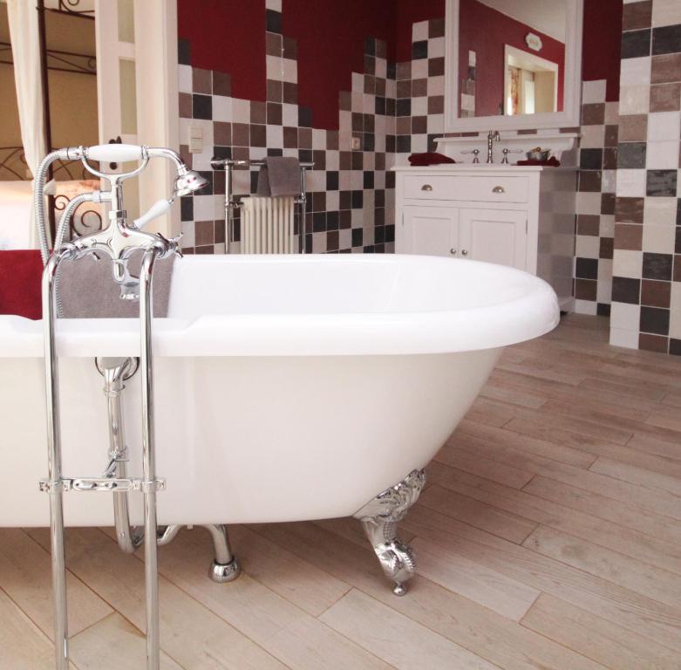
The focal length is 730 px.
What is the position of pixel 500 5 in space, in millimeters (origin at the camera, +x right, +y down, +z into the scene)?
(956, -1962, 4332)

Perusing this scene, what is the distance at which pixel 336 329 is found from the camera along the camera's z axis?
1.22 meters

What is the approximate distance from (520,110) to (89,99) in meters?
2.53

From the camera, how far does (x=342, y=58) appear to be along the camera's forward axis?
4.44 metres

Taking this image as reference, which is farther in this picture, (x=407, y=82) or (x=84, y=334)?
(x=407, y=82)

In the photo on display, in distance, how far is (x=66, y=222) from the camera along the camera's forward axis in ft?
4.66

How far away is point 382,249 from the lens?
5.03m

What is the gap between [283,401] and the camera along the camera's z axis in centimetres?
135

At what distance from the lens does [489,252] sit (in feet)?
12.9

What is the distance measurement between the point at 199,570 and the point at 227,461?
0.37m

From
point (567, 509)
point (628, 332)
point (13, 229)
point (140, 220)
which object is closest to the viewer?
point (140, 220)

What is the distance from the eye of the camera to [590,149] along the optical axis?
4121 millimetres

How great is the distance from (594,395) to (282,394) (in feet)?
6.11

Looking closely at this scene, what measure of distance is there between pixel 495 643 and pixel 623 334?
8.22ft

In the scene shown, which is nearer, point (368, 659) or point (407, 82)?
point (368, 659)

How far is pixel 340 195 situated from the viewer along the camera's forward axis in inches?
180

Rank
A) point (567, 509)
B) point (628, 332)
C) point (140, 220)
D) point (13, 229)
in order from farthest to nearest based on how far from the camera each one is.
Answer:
point (13, 229)
point (628, 332)
point (567, 509)
point (140, 220)

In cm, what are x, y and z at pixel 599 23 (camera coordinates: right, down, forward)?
(143, -172, 401)

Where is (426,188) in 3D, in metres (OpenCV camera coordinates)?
(0.49, -0.83, 4.13)

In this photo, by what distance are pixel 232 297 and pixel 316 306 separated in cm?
25

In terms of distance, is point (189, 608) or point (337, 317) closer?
point (337, 317)

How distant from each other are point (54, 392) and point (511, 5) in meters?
4.03

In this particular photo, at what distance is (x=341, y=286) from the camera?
2.11 metres
